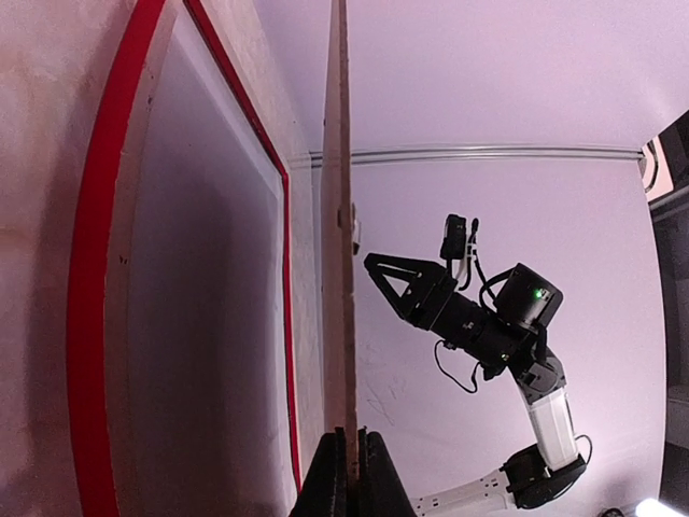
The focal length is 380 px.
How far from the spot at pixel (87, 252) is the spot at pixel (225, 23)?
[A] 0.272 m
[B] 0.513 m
A
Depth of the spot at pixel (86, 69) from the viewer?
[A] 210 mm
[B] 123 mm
B
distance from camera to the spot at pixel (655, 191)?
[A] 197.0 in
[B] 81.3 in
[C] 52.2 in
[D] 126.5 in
B
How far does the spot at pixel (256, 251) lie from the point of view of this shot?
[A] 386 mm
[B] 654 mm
A
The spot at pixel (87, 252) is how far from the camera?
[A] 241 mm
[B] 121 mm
B
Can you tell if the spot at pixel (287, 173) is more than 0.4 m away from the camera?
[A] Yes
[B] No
A
